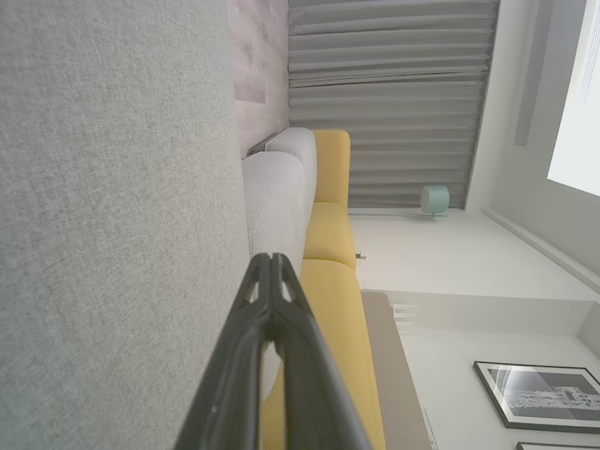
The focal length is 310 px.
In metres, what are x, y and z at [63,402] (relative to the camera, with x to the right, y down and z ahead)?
(-0.100, 0.076, 0.114)

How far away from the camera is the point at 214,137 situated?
306mm

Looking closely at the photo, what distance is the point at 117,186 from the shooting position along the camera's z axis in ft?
0.498

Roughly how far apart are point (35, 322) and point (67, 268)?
2.4cm

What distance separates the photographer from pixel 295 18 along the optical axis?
3.211 m

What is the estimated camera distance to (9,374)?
93 millimetres

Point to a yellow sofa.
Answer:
(330, 237)

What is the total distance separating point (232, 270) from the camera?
0.346 metres

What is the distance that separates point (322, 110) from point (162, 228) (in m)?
3.646

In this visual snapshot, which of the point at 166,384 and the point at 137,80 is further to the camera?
the point at 166,384

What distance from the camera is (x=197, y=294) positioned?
0.813 ft

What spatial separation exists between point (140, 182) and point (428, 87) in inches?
152.29

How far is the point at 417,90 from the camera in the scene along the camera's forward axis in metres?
3.468

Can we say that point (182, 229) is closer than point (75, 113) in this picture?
No

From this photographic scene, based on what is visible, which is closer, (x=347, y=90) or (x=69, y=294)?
(x=69, y=294)

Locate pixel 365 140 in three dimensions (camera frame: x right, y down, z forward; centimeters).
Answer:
(75.4, -96.7, 367.4)

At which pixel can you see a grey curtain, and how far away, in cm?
[386,94], 349.6 cm

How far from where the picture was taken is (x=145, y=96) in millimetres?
182

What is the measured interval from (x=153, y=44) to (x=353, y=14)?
3.737 metres
